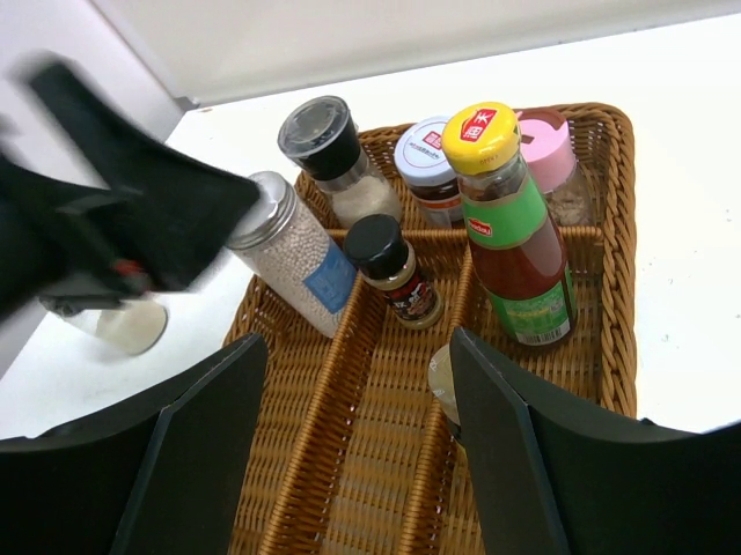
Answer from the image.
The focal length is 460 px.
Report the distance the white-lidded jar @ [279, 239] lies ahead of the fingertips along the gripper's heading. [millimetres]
130mm

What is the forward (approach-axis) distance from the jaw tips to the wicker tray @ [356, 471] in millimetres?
25mm

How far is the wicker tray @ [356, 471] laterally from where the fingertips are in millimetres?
Left 7mm

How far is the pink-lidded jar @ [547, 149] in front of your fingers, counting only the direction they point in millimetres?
158mm

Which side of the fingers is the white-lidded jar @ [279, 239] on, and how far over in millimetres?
Left 54mm

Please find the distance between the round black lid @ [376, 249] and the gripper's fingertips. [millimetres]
147mm

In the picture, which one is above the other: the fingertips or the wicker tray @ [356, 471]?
The fingertips

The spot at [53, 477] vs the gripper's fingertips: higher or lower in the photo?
Lower

